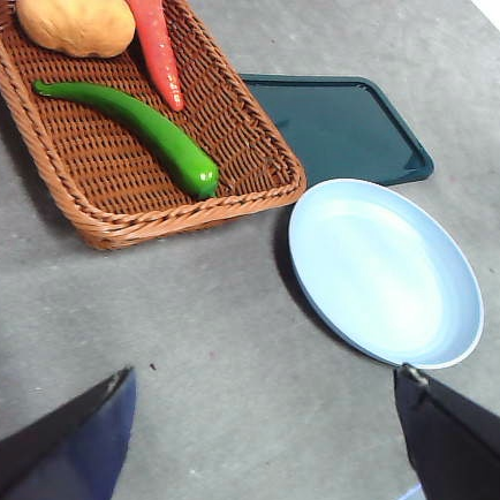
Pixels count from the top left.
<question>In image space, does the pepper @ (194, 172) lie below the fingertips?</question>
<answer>no</answer>
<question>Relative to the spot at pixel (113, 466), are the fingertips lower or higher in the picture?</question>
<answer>higher</answer>
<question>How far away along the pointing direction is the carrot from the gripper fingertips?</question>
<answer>38.5cm</answer>
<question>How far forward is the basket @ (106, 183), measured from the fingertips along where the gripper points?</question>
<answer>27.8cm</answer>
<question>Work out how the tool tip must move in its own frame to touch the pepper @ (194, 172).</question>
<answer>left: 5.6cm, up: 0.7cm, forward: 28.5cm</answer>
